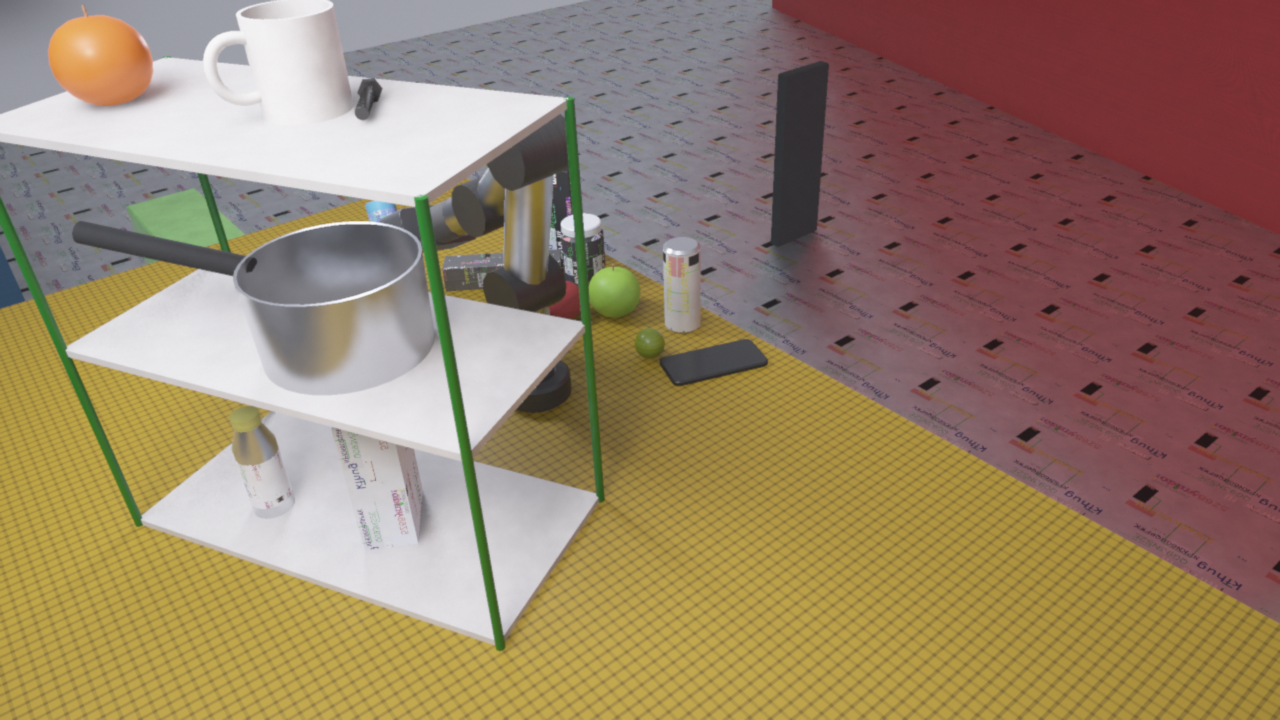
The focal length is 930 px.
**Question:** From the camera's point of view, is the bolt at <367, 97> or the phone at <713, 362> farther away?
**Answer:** the phone

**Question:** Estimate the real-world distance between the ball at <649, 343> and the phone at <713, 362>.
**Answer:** 0.09 meters

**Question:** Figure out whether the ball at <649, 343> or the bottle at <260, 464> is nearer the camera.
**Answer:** the bottle

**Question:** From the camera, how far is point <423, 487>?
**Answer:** 1.09 meters

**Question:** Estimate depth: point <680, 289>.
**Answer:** 1.32 meters

